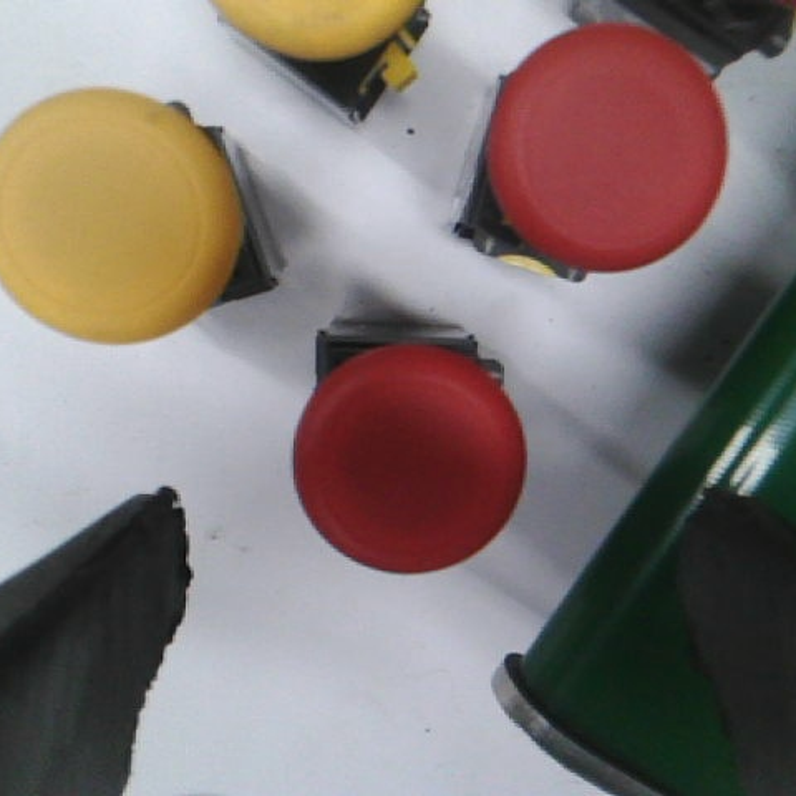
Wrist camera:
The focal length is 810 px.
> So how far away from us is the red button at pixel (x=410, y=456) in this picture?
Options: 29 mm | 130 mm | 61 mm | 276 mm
130 mm
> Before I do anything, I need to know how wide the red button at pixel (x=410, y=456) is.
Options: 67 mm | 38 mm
38 mm
